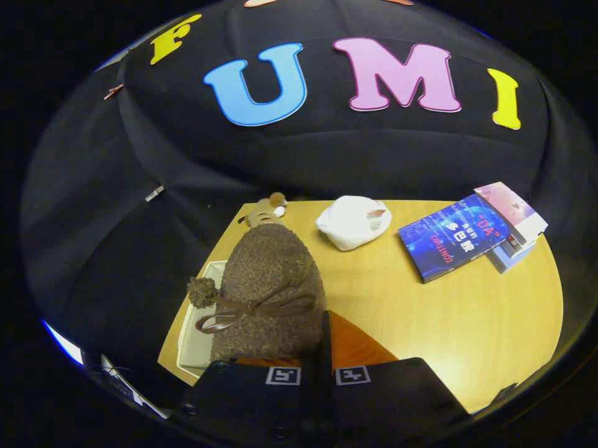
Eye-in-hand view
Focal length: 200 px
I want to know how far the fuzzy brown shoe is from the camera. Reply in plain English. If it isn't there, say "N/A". Judging by eye, the fuzzy brown shoe is 13 cm from the camera.
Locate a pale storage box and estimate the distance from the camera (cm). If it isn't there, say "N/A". (198, 350), 29 cm
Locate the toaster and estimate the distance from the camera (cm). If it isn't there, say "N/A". N/A
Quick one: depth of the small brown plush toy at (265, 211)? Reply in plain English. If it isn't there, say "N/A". The image puts the small brown plush toy at (265, 211) at a depth of 64 cm.
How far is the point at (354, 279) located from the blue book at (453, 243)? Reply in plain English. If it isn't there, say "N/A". The segment joining the point at (354, 279) and the blue book at (453, 243) has a length of 25 cm.
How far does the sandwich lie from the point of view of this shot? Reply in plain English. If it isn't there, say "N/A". N/A
